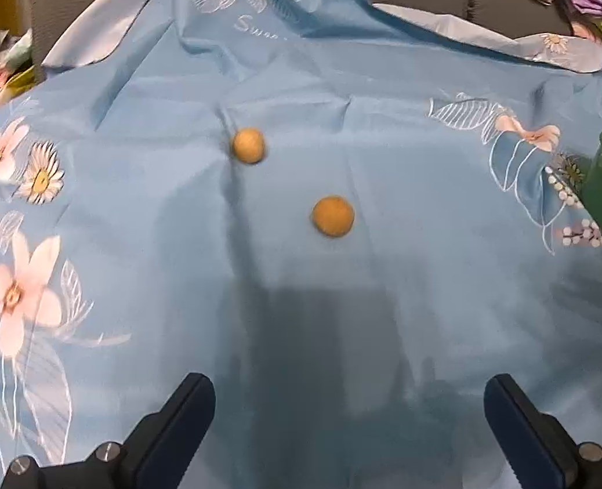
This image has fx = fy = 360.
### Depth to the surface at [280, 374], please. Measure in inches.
The depth is 6.6 inches.

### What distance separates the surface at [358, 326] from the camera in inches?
It's roughly 7.5 inches from the lens.

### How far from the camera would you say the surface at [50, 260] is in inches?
The depth is 7.8 inches.

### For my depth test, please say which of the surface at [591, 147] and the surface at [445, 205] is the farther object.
It's the surface at [591, 147].

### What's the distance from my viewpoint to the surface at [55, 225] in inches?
I'd estimate 8.4 inches.

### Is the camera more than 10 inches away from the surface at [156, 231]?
No.

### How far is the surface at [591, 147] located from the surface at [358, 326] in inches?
~19.3 inches

